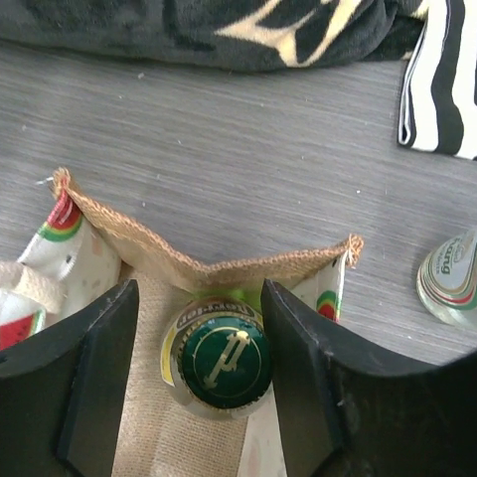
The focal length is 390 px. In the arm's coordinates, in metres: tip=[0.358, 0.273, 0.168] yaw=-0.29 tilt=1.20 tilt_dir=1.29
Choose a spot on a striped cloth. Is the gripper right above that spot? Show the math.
Striped cloth: at (464, 94)
Going straight down, the gripper lands at: (206, 331)
Error right in the image ~ 0.221 m
Error up in the image ~ 0.193 m
Image right, in the arm's axes = (cos(yaw), sin(yaw)) = (cos(-0.29), sin(-0.29)) = (0.958, -0.286)
Image up, in the arm's axes = (-sin(yaw), cos(yaw)) = (0.286, 0.958)
Move = error right * image right + error up * image up = 0.221 * (0.958, -0.286) + 0.193 * (0.286, 0.958) = (0.267, 0.122) m
Target = tip + move = (0.358, 0.273) + (0.267, 0.122) = (0.625, 0.395) m
Distance to move = sqrt(0.267**2 + 0.122**2) = 0.294 m
Lined up (within 0.02 m)? 0.294 >= 0.02, so no
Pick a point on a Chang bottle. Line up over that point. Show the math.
Chang bottle: at (473, 278)
Going straight down, the gripper lands at: (206, 331)
Error right in the image ~ 0.157 m
Error up in the image ~ 0.021 m
Image right, in the arm's axes = (cos(yaw), sin(yaw)) = (cos(-0.29), sin(-0.29)) = (0.958, -0.286)
Image up, in the arm's axes = (-sin(yaw), cos(yaw)) = (0.286, 0.958)
Move = error right * image right + error up * image up = 0.157 * (0.958, -0.286) + 0.021 * (0.286, 0.958) = (0.156, -0.025) m
Target = tip + move = (0.358, 0.273) + (0.156, -0.025) = (0.514, 0.248) m
Distance to move = sqrt(0.156**2 + (-0.025)**2) = 0.158 m
Lined up to begin with (within 0.02 m)? 0.158 >= 0.02, so no
